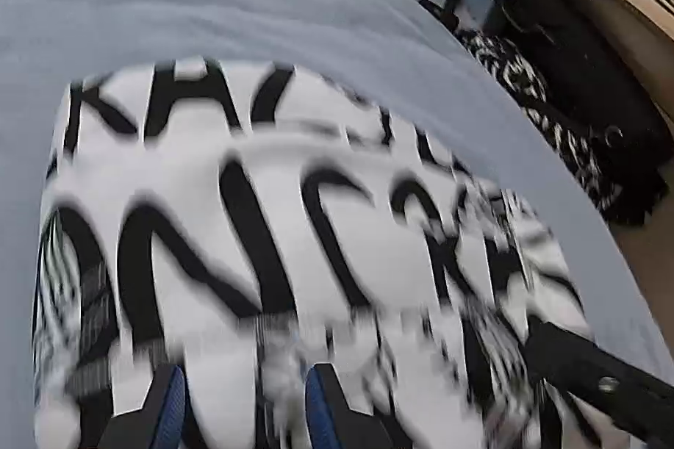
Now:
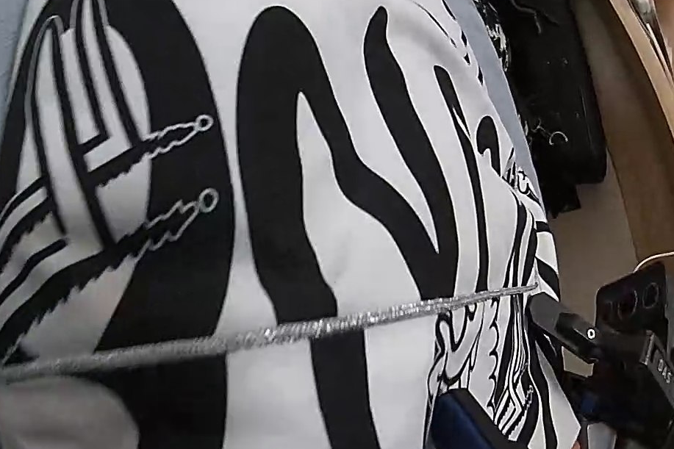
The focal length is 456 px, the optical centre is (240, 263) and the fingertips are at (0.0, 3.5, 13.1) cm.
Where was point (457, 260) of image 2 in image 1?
[294, 304]
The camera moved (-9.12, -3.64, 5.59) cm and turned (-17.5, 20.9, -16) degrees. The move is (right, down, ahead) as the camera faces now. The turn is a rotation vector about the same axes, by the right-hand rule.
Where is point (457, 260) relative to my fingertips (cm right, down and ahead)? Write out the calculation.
Same point in image 1: (294, 304)
Lens distortion: large, but it has little effect on this depth
Without the rotation = (294, 304) rotated by (17.5, -20.9, 16) degrees = (132, 152)
Shift in x = 132 − 457 = -325 px
Pixels from centre = 132 − 240 = -108 px
Depth = (focal length × move right − pixels from centre × move ahead) / shift = (456 × (-9.12) − (-108) × 5.59) / (-325) = (-4158.72 − (-603.72)) / (-325) = -3555 / (-325) = 10.9 cm
Right of the camera ≈ 5.6 cm
Down from the camera ≈ -0.1 cm
Offset = (right, down, depth) − fingertips = (5.6, -0.1, 10.9) − (0.0, 3.5, 13.1) = (5.6, -3.6, -2.2) cm
If I closed now, would that point be between the fingertips? no
